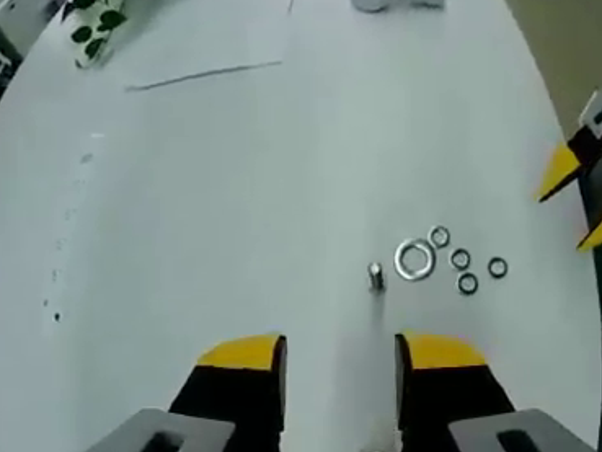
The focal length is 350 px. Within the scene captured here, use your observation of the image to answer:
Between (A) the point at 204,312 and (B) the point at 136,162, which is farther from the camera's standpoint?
(B) the point at 136,162

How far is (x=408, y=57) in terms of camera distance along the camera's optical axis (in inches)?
14.04

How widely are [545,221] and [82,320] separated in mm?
506

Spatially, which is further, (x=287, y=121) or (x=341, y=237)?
(x=287, y=121)

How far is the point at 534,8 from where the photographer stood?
120.9 centimetres

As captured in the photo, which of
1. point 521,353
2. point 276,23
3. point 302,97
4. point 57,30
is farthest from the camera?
point 57,30

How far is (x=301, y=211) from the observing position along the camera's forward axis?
0.324m

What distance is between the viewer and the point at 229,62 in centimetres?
41.8

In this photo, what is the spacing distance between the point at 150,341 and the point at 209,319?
74 millimetres

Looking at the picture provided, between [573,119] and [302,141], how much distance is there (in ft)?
4.201

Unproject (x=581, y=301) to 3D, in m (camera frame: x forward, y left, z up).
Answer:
(0.229, -0.247, -0.078)

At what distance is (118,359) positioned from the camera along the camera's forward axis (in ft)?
1.032

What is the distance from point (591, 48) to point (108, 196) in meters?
1.960

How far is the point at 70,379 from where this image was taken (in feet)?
1.046

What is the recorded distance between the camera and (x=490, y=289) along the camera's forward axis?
10.19 inches

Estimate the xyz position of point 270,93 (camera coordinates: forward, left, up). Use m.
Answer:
(0.383, 0.038, 0.153)

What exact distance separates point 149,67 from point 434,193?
45.3cm

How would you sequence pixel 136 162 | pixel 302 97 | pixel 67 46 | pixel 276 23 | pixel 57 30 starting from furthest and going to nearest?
pixel 57 30
pixel 67 46
pixel 276 23
pixel 136 162
pixel 302 97

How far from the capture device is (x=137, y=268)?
1.132 feet

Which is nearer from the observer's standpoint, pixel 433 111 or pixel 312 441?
pixel 312 441

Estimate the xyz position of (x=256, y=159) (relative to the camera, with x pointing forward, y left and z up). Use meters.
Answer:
(0.355, 0.047, 0.069)

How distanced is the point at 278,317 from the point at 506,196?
0.772 ft

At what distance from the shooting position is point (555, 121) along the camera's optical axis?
287mm
